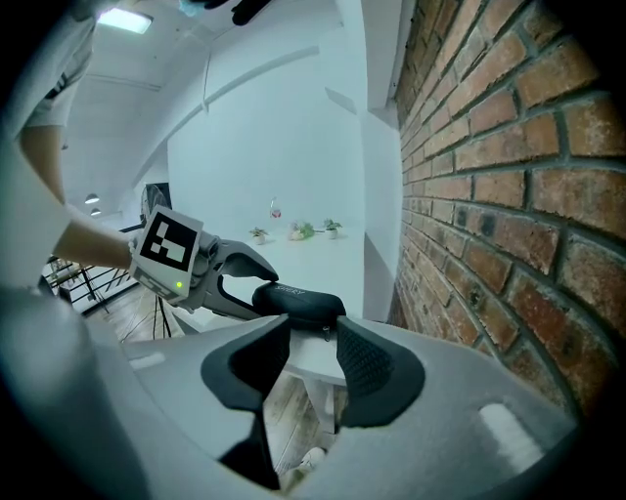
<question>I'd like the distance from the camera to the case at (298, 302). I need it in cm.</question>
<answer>18.4 cm</answer>
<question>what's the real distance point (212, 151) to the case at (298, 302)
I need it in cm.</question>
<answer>156.5 cm</answer>
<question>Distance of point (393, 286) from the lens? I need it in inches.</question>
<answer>31.0 in</answer>
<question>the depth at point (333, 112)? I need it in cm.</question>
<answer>66.6 cm</answer>
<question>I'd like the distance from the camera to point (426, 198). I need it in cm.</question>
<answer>37.0 cm</answer>
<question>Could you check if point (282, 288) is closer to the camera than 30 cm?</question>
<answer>yes</answer>
